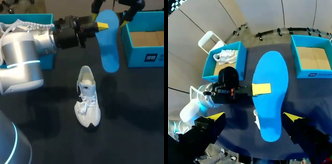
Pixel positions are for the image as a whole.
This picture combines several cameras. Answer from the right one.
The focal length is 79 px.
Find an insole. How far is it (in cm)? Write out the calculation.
Location: (274, 69)
Edges: (253, 96), (284, 96)
Size in the image = 284 - 253 = 31 px
Physical size ≈ 7.2 cm
Depth = focal length × physical size / size in the image = 79 × 7.2 / 31 = 18.3 cm
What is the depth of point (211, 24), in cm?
129.4
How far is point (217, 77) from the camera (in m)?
0.589
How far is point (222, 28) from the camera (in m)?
1.603
